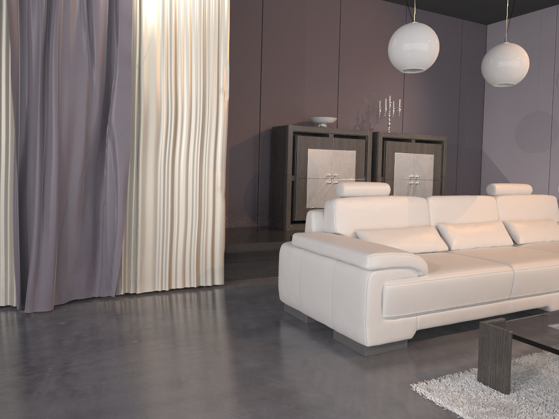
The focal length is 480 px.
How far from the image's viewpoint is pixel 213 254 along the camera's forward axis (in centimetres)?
375

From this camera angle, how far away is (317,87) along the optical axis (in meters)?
5.48

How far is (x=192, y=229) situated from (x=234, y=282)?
23.8 inches

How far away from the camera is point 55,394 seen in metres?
1.96

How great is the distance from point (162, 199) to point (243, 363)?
1579 mm

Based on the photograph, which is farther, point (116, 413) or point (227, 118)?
point (227, 118)

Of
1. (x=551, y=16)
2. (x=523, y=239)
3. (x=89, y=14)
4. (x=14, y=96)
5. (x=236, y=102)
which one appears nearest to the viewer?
(x=14, y=96)

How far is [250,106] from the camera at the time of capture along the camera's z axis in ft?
16.7

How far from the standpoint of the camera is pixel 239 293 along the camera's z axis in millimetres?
3586

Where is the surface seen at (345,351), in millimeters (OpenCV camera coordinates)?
(343, 860, 2502)

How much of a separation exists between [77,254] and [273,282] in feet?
5.07

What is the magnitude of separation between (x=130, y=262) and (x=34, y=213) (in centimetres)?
75

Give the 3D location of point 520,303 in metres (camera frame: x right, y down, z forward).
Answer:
(1.47, 0.72, 2.95)

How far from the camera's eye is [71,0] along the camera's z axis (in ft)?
9.97

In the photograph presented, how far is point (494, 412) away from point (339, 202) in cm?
152

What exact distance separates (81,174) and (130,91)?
638mm

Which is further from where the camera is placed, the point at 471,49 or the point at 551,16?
the point at 471,49

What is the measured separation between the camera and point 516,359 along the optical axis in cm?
242

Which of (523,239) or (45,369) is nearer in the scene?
(45,369)

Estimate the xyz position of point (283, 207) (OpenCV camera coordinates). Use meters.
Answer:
(0.04, 0.22, 4.96)

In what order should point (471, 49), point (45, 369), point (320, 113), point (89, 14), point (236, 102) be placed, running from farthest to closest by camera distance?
1. point (471, 49)
2. point (320, 113)
3. point (236, 102)
4. point (89, 14)
5. point (45, 369)

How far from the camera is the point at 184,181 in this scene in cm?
361

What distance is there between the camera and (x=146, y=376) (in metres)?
2.15
